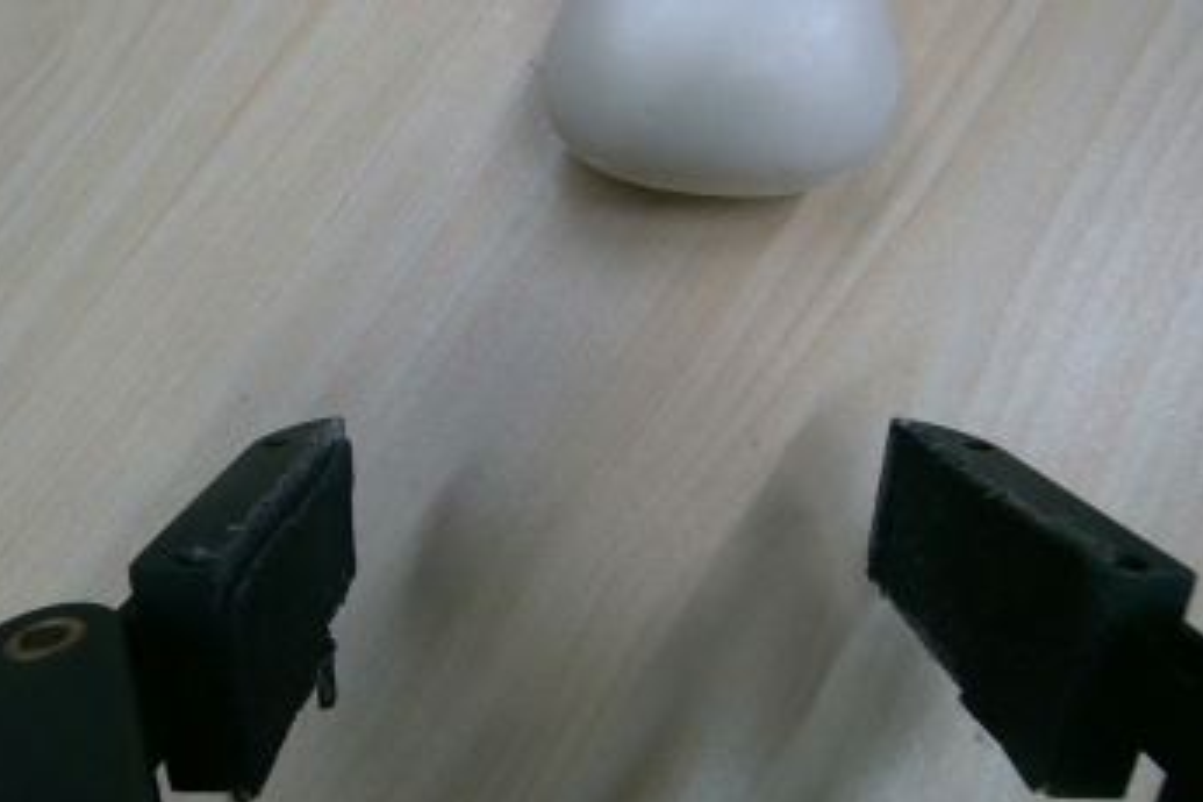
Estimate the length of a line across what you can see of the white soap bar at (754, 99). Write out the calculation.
Physical size ≈ 4.9 cm
Edges: (549, 99), (894, 99)
Size in the image = 894 − 549 = 345 px
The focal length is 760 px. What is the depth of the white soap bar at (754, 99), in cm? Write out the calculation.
Distance = focal length × physical size / size in the image = 760 × 4.9 / 345 = 10.8 cm
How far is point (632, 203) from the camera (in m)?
0.130
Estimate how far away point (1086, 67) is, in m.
0.127
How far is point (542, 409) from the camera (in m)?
0.124
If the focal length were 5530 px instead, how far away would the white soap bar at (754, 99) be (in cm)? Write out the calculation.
Distance = focal length × physical size / size in the image = 5530 × 4.9 / 345 = 78.5 cm
